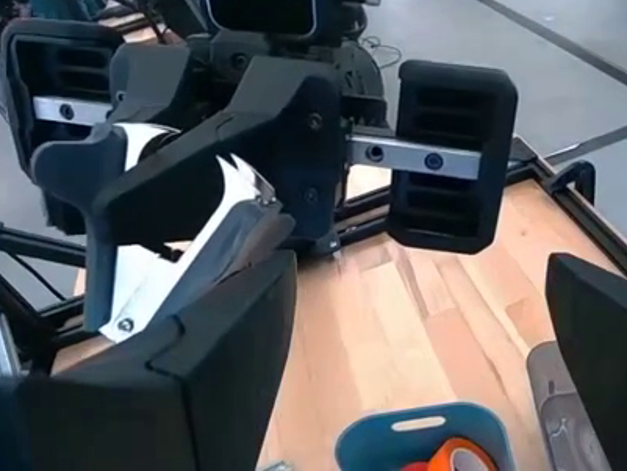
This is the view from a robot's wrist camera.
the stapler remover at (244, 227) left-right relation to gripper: left
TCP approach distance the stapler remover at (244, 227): 0.033 m
